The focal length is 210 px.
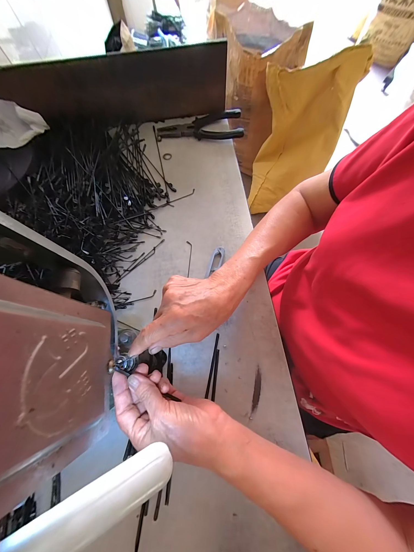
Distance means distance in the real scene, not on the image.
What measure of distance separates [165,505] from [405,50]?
308.0cm

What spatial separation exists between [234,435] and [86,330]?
177mm

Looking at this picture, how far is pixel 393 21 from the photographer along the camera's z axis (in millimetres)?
1592

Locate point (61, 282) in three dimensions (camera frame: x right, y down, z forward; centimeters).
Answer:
(-11.6, 0.5, 16.4)

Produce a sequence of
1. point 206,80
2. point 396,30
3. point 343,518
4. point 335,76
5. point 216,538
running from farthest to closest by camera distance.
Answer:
point 396,30
point 335,76
point 206,80
point 216,538
point 343,518

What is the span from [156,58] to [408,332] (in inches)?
21.76

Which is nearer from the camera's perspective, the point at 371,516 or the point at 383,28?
the point at 371,516

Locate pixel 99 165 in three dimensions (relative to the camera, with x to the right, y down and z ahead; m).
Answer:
(-0.190, -0.195, 0.366)

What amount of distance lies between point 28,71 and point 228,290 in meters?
0.524

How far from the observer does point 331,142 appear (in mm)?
866

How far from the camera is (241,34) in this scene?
2.938 feet

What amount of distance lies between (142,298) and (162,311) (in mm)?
122

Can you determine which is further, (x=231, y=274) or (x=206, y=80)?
(x=206, y=80)

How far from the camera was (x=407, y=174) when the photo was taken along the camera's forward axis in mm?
182

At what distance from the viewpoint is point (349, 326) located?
0.220 metres

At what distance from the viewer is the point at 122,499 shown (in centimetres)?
11.2

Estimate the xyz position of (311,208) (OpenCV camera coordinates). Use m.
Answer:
(0.154, -0.099, 0.302)

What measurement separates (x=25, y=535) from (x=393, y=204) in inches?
13.01

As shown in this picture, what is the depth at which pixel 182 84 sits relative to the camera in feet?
1.373

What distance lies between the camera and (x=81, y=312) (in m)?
0.139

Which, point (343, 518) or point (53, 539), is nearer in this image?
point (53, 539)

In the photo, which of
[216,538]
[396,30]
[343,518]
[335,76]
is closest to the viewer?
[343,518]

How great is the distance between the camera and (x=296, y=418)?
276 mm
